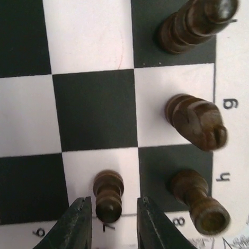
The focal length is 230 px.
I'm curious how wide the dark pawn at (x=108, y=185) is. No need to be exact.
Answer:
That'd be about 12 millimeters.
